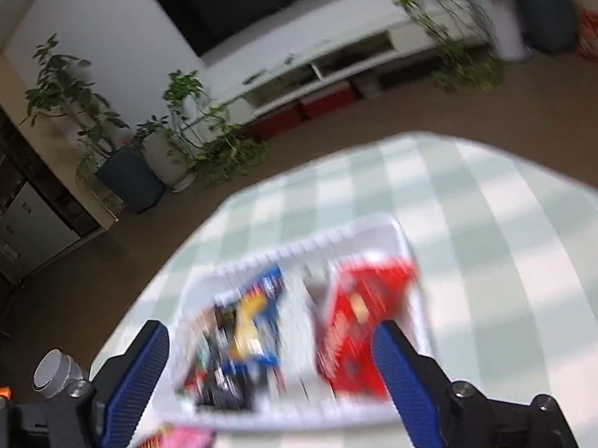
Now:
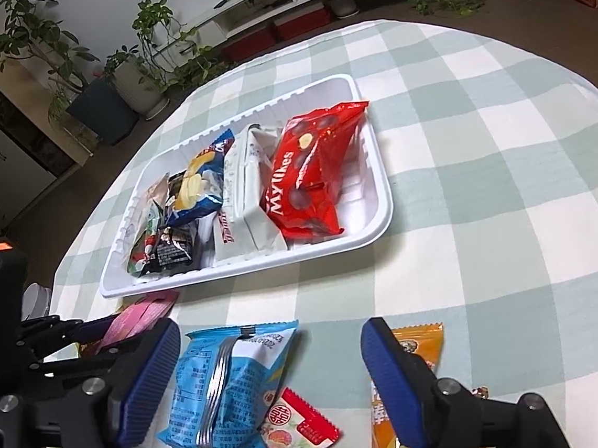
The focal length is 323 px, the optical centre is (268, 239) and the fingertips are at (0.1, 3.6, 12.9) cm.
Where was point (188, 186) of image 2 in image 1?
[245, 339]
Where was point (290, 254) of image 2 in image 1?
[341, 419]
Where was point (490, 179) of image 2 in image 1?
[520, 342]
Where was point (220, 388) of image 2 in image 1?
out of view
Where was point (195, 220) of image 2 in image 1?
[249, 368]
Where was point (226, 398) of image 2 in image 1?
out of view
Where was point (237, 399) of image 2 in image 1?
out of view
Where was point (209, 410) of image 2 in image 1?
out of view
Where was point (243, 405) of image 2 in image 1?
out of view
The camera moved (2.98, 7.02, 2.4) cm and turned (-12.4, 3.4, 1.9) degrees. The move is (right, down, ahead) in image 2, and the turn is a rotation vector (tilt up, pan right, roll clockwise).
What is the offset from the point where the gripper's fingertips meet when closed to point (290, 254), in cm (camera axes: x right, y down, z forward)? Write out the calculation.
Match in image 1: (341, 419)
Lens distortion: too large to triangulate
Depth ≈ 19.5 cm
Right of the camera = (x - centre x) * depth / focal length = (290 - 268) * 19.5 / 323 = 1.3 cm
Down from the camera = (y - centre y) * depth / focal length = (254 - 239) * 19.5 / 323 = 0.9 cm
Offset = (right, down, depth) - fingertips = (1.3, 0.9, 19.5) - (0.1, 3.6, 12.9) = (1.2, -2.7, 6.6) cm
Between the fingers? no
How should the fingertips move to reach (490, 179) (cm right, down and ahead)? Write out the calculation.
Match in image 1: (520, 342)
Lens distortion: too large to triangulate
Depth ≈ 17.7 cm
Right of the camera ≈ 15.0 cm
Down from the camera ≈ -4.0 cm
Offset = (right, down, depth) - fingertips = (15.0, -4.0, 17.7) - (0.1, 3.6, 12.9) = (14.9, -7.6, 4.8) cm
Between the fingers? no
